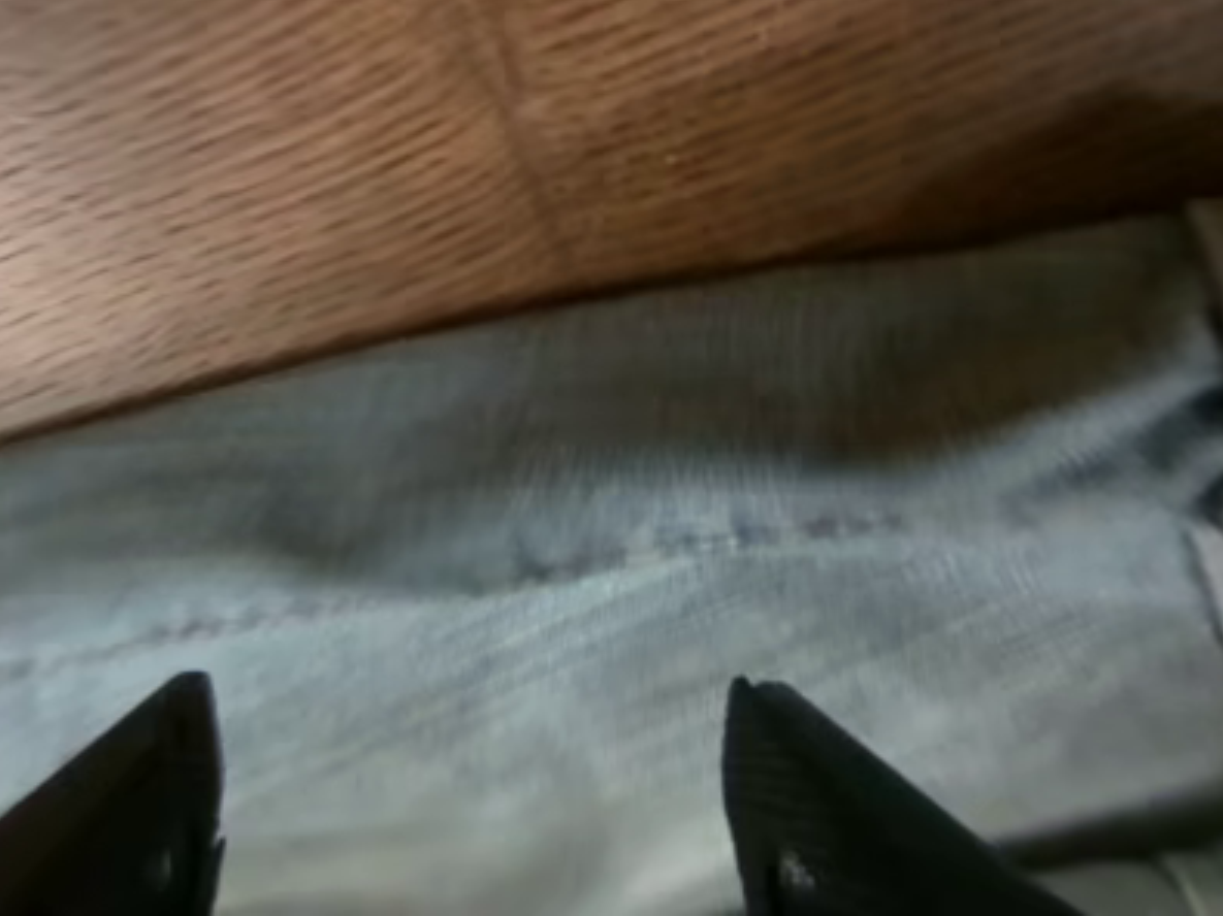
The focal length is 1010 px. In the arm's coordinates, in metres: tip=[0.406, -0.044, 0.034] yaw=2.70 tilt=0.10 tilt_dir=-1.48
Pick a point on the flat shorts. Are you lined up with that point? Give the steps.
Flat shorts: pixel (537, 546)
Going straight down, the gripper lands at: (512, 512)
Error right in the picture ≈ 0.003 m
Error up in the picture ≈ -0.005 m
Picture right, in the arm's axes = (cos(yaw), sin(yaw)) = (cos(2.70), sin(2.70)) = (-0.904, 0.427)
Picture up, in the arm's axes = (-sin(yaw), cos(yaw)) = (-0.427, -0.904)
Move = error right · picture right + error up · picture up = 0.003 · (-0.904, 0.427) + (-0.005) · (-0.427, -0.904) = (-0.001, 0.006) m
Target = tip + move = (0.406, -0.044) + (-0.001, 0.006) = (0.405, -0.038) m
Length of the move = √((-0.001)² + 0.006²) = 0.006 m
Lined up (within 0.02 m)? 0.006 < 0.02, so yes
